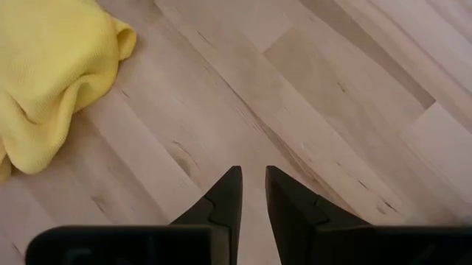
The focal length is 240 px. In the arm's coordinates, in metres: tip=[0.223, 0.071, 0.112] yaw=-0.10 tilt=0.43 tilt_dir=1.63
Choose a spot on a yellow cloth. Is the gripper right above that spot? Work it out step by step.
Yellow cloth: pixel (66, 43)
Going straight down, the gripper lands at: (254, 161)
Offset right in the picture ≈ -0.173 m
Offset up in the picture ≈ 0.109 m
Picture right, in the arm's axes = (cos(yaw), sin(yaw)) = (cos(-0.10), sin(-0.10)) = (0.995, -0.100)
Picture up, in the arm's axes = (-sin(yaw), cos(yaw)) = (0.100, 0.995)
Move = offset right × picture right + offset up × picture up = -0.173 × (0.995, -0.100) + 0.109 × (0.100, 0.995) = (-0.161, 0.126) m
New position = tip + move = (0.223, 0.071) + (-0.161, 0.126) = (0.062, 0.197) m
Distance to move = √((-0.161)² + 0.126²) = 0.204 m
Lined up (within 0.02 m)? 0.204 ≥ 0.02, so no
